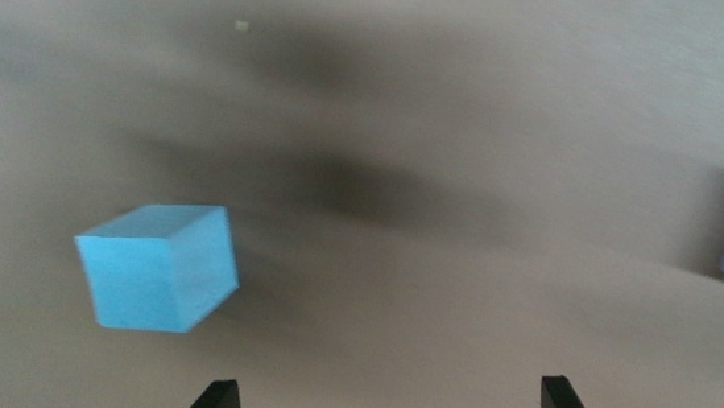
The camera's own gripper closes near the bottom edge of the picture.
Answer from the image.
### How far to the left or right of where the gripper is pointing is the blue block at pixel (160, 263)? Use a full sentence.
The horizontal offset in the image from the tool tip to the blue block at pixel (160, 263) is 12.9 centimeters left.

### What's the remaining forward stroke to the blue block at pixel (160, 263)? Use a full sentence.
The fingertips would draw even with the blue block at pixel (160, 263) after a forward move of 11.0 centimeters.

